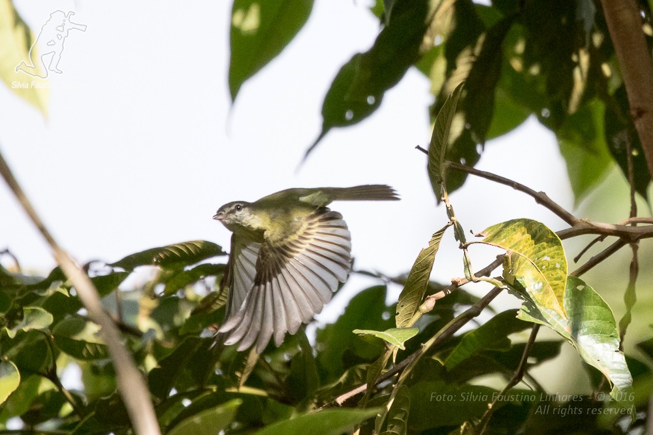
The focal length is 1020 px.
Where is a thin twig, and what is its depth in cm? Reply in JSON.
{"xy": [517, 187], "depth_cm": 59.0}
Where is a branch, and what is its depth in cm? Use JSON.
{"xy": [428, 344], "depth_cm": 57.0}
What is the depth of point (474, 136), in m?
0.800
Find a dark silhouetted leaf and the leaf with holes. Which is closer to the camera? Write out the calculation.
Dark silhouetted leaf: at (172, 256), depth ≈ 73.0 cm
Leaf with holes: at (587, 332), depth ≈ 56.3 cm
Depths: 56.3 < 73.0
Closer: leaf with holes
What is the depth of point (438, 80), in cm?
83.5
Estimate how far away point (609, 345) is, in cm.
55.6
